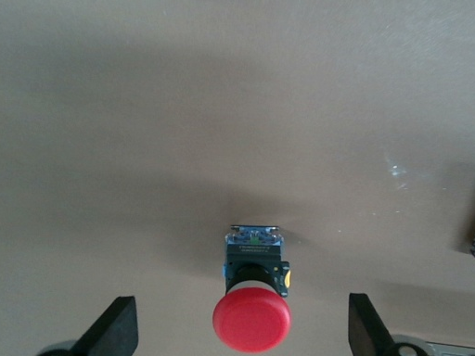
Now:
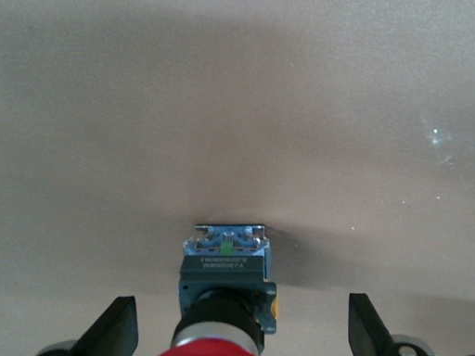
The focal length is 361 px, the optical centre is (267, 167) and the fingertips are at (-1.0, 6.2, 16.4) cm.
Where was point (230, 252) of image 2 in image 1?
[257, 243]
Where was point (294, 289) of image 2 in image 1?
[298, 275]
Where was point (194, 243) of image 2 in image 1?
[231, 237]
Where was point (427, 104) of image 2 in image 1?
[389, 148]
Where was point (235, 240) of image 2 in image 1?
[259, 236]
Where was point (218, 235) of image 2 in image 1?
[247, 233]
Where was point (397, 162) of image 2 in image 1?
[369, 186]
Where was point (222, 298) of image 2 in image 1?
[255, 270]
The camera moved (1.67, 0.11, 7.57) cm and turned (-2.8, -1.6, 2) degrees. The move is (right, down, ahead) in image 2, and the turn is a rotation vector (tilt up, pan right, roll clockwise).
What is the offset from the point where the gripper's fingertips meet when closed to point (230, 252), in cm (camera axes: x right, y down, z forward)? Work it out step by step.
Same point in image 1: (257, 243)
Lens distortion: small
With the camera's turn undone = (257, 243) rotated by (2.8, 1.6, -2) degrees = (269, 225)
Disparity in x = 269 - 230 = 39 px
Pixels from centre = 269 - 267 = 2 px
Depth = (focal length * move right - pixels from centre * move ahead) / disparity = (361 * 1.67 - 2 * 7.57) / 39 = (602.87 - 15.14) / 39 = 587.73 / 39 = 15.1 cm
Right of the camera = (x - centre x) * depth / focal length = (230 - 267) * 15.1 / 361 = -1.5 cm
Down from the camera = (y - centre y) * depth / focal length = (252 - 167) * 15.1 / 361 = 3.6 cm
Offset = (right, down, depth) - fingertips = (-1.5, 3.6, 15.1) - (-1.0, 6.2, 16.4) = (-0.5, -2.6, -1.3) cm
Between the fingers? no
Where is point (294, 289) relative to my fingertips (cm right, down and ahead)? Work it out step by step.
Same point in image 1: (298, 275)
Lens distortion: small
With the camera's turn undone = (298, 275) rotated by (2.8, 1.6, -2) degrees = (311, 255)
Disparity in y = 255 - 289 = -34 px
Pixels from centre = 255 - 167 = 88 px
Depth = (focal length * move down - pixels from centre * move ahead) / disparity = (361 * 0.11 - 88 * 7.57) / (-34) = (39.71 - 666.16) / (-34) = -626.45 / (-34) = 18.4 cm
Right of the camera = (x - centre x) * depth / focal length = (294 - 267) * 18.4 / 361 = 1.4 cm
Down from the camera = (y - centre y) * depth / focal length = (289 - 167) * 18.4 / 361 = 6.2 cm
Offset = (right, down, depth) - fingertips = (1.4, 6.2, 18.4) - (-1.0, 6.2, 16.4) = (2.4, 0.0, 2.0) cm
Between the fingers? no
